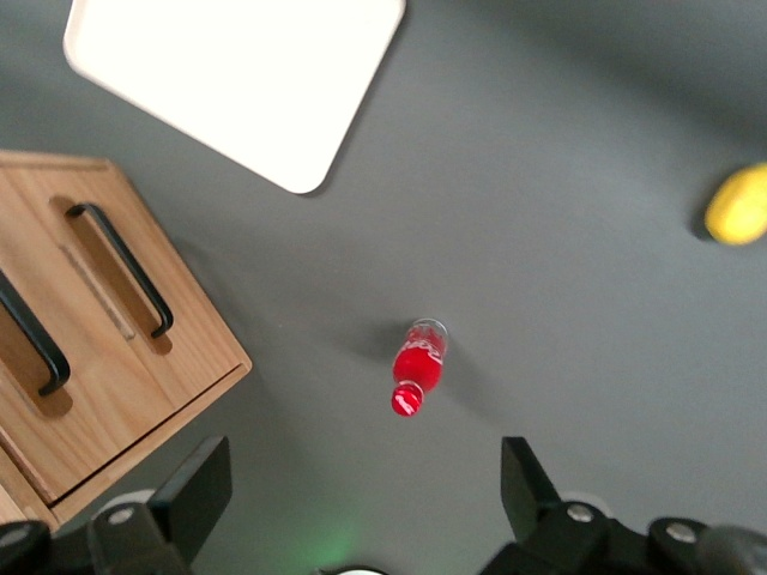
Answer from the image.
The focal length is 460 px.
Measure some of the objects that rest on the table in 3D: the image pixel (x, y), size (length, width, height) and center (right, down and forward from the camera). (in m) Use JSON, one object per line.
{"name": "red soda bottle", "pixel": [417, 364], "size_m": [0.046, 0.040, 0.193], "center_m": [0.041, 0.074, 0.512]}

